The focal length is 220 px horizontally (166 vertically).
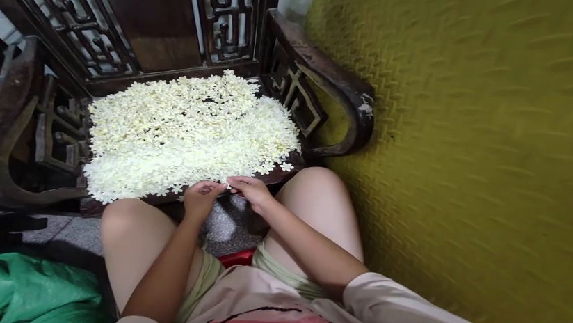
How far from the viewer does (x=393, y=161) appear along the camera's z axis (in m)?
0.410

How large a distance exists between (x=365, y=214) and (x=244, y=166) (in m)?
0.291

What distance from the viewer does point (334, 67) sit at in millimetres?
464

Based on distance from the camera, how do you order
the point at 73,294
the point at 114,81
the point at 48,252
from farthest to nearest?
1. the point at 48,252
2. the point at 114,81
3. the point at 73,294

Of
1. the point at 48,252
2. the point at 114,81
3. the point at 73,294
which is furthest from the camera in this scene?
the point at 48,252

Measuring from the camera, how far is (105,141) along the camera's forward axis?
0.487 m

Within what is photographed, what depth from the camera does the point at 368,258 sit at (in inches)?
20.56

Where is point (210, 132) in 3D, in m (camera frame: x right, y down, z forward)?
(-0.201, -0.103, 0.564)

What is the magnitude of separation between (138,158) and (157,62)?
38.5 centimetres

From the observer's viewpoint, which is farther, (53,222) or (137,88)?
(53,222)

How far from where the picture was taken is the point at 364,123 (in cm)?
40.1

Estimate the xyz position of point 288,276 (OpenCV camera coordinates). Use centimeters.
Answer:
(0.2, 26.0, 37.5)

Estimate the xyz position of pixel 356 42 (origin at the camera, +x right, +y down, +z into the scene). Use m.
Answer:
(0.119, -0.285, 0.460)

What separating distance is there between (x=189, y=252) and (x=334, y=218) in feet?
0.876

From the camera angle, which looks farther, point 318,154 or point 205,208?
point 318,154

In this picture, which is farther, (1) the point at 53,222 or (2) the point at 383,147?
(1) the point at 53,222

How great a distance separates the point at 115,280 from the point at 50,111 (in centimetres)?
47.3

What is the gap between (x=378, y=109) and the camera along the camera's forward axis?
0.422 m

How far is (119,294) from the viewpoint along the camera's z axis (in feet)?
0.983

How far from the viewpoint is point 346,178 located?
1.819 feet

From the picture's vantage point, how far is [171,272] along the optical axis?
289 millimetres

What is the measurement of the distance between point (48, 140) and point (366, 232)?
0.706 m

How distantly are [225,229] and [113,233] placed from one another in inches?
20.28
